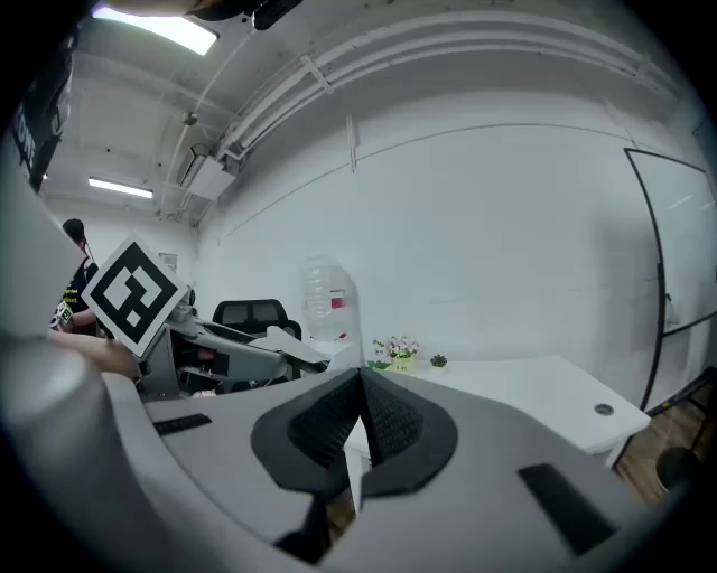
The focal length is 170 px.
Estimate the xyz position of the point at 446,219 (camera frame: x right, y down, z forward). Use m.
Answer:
(0.484, -0.363, 0.846)

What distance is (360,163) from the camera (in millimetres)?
1131

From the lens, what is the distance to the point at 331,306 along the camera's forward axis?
0.929 metres

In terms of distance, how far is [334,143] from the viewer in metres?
1.273

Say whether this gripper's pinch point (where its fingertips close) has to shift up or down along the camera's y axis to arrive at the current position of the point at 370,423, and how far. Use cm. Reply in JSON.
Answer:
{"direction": "down", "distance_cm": 3.3}

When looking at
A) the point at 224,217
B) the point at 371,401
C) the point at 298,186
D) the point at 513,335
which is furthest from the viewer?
the point at 224,217

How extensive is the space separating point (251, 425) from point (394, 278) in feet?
3.193

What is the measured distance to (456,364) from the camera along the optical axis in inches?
28.13

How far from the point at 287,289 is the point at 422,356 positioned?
1.213m

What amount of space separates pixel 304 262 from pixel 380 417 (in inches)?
38.00

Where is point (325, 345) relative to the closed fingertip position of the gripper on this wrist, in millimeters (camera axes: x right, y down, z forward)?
(-185, 289, 815)

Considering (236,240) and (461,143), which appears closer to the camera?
(461,143)

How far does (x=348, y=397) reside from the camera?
0.298 feet

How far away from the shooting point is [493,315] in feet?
2.353

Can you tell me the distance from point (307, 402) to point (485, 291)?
0.949 meters

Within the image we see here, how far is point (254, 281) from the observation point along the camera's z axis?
175.3 cm

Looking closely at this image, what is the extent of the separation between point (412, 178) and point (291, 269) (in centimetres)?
118.0

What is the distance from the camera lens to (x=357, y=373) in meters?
0.101

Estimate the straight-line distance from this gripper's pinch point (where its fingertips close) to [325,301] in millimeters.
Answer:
842

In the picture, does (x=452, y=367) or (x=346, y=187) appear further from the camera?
(x=346, y=187)

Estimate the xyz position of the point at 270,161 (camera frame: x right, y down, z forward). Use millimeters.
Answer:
(-1172, -1638, 1796)

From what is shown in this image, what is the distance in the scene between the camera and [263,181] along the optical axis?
71.56 inches

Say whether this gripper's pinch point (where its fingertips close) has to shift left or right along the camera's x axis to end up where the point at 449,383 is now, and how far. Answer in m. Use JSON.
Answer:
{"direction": "right", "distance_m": 0.360}

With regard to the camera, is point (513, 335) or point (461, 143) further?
point (461, 143)

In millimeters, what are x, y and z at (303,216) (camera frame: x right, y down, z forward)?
(-496, -607, 1394)

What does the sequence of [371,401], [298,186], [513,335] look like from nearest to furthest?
[371,401] < [513,335] < [298,186]

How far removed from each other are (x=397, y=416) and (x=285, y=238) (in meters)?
1.679
